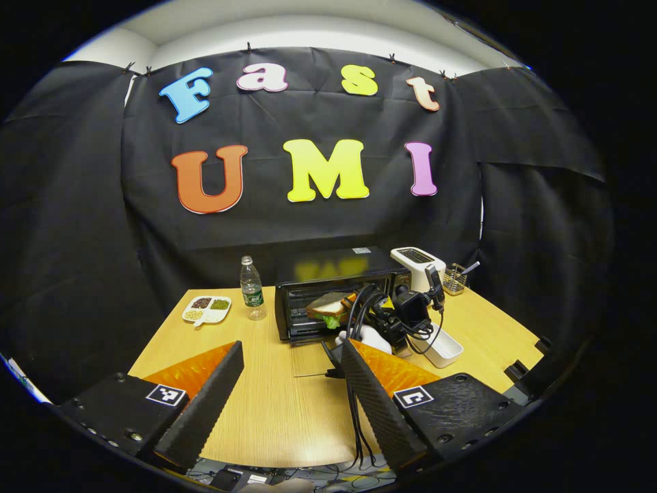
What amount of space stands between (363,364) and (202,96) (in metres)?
1.03

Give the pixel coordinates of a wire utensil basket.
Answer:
[456, 278]

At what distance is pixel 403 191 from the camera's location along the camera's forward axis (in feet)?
2.93

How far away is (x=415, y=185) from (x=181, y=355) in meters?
1.09

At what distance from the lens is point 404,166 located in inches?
34.22

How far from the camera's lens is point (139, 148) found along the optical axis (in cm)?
52.8

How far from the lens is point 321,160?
789 mm

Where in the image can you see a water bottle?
(250,292)

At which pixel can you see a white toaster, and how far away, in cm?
(417,261), 62.6 cm

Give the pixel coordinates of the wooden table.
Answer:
(273, 418)

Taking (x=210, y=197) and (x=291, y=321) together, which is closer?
(x=291, y=321)

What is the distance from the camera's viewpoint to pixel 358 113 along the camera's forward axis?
30.39 inches

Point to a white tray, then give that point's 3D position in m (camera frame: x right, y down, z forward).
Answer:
(443, 346), at (0.294, 0.269, 0.431)

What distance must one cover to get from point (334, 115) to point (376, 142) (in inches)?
8.59

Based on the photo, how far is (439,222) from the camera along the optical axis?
952 mm

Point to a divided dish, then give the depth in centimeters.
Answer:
[207, 310], 56.3 centimeters

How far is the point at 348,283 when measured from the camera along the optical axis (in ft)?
1.54

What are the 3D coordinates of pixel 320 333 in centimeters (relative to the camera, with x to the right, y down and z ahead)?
(-1.4, 24.0, 49.6)

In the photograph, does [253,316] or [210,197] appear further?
[210,197]

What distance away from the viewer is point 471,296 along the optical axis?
0.65 metres

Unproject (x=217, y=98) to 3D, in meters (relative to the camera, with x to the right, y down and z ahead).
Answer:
(-0.407, -0.681, 0.589)

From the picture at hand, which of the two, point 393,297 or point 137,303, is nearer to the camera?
point 393,297

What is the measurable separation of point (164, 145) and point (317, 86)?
2.233 ft
